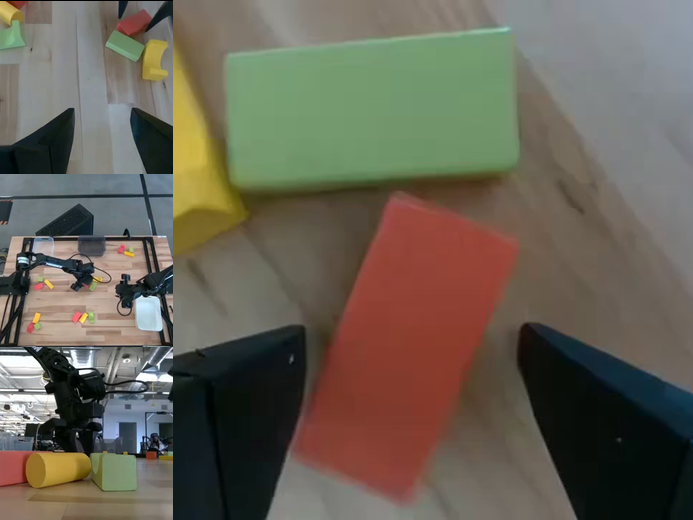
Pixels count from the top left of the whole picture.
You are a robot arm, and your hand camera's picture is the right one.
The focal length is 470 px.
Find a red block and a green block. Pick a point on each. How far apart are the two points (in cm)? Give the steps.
Red block: at (407, 344), depth ≈ 9.5 cm
Green block: at (370, 108), depth ≈ 9.5 cm
Offset in the image plane ≈ 4.9 cm
Depth offset = 9.5 - 9.5 = 0.0 cm
Total distance = √(offset in the image plane² + depth offset²) = √(4.9² + 0.0²) = 4.9 cm
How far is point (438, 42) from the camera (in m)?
0.09
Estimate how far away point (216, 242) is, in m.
0.11
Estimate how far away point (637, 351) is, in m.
0.11
